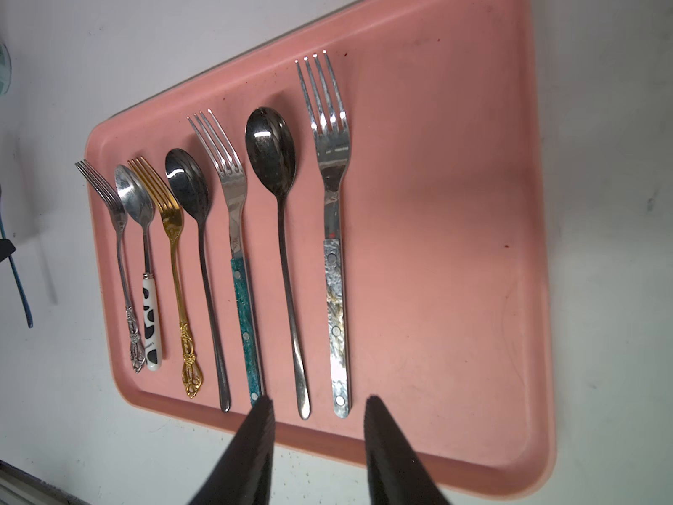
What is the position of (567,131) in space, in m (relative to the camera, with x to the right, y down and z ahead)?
(0.114, -0.056, 0.149)

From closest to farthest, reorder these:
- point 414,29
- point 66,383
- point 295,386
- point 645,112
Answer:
point 645,112 → point 414,29 → point 295,386 → point 66,383

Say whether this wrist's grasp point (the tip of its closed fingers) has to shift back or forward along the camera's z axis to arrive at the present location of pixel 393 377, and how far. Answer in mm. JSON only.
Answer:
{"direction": "forward", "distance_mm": 96}

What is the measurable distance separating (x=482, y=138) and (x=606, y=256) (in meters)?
0.08

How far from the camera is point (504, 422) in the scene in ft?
0.56

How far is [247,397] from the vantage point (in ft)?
0.79

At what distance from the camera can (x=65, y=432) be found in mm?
369

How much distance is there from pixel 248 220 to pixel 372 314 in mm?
118

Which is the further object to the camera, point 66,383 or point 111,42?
point 66,383

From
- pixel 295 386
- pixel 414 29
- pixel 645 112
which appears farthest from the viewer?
pixel 295 386

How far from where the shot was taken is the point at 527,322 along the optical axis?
0.16 metres

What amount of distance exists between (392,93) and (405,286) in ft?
0.36

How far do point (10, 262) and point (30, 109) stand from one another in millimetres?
213

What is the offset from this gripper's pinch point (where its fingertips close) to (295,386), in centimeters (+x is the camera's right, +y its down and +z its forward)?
(-2.7, 4.8, 12.5)

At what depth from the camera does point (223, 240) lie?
0.23 meters

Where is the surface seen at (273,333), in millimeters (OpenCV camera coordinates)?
(-51, 60, 223)

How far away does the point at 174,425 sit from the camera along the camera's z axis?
0.924ft

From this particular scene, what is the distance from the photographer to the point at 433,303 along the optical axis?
0.18 metres

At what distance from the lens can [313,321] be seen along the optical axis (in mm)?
209

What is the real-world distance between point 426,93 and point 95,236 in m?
0.33

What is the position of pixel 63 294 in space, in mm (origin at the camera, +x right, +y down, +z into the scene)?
(-353, 51, 340)

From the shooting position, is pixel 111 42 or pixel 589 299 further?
pixel 111 42

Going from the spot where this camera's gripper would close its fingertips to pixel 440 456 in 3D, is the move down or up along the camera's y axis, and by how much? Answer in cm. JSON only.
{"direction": "down", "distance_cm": 7.1}

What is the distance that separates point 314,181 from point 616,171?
0.16 m

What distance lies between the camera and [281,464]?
9.32 inches

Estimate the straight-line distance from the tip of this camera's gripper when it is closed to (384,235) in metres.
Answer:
0.11

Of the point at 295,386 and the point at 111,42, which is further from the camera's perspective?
the point at 111,42
